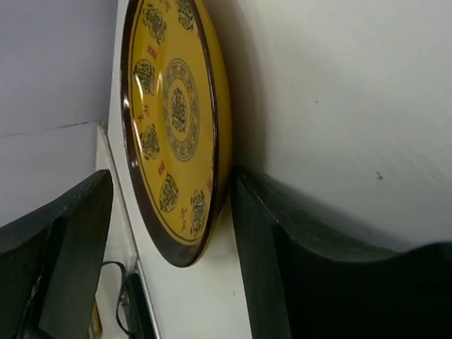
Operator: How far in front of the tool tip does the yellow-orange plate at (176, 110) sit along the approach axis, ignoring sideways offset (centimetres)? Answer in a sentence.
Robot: Ignoring sideways offset, the yellow-orange plate at (176, 110) is ahead of the fingertips along the tool axis by 6.0 cm.
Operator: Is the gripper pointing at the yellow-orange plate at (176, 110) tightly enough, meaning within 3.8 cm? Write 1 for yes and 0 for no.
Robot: 1
